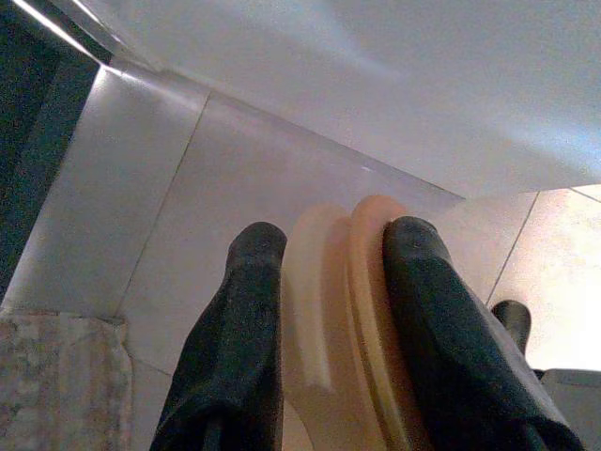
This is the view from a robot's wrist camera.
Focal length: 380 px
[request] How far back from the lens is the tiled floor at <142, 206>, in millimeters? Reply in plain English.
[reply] Looking through the camera, the tiled floor at <142, 206> is about 665 mm away.
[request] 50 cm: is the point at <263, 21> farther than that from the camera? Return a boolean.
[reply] false
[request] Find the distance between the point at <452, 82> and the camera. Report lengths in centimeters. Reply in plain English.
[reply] The camera is separated from the point at <452, 82> by 24.4 cm.
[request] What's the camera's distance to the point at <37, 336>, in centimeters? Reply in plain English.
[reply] The estimated depth of the point at <37, 336> from the camera is 66.6 cm.
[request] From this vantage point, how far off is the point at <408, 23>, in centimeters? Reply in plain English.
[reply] The z-distance from the camera to the point at <408, 23> is 20.0 cm.
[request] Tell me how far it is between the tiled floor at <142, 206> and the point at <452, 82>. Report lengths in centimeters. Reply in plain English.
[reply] distance from the tiled floor at <142, 206> to the point at <452, 82> is roughly 56.8 cm
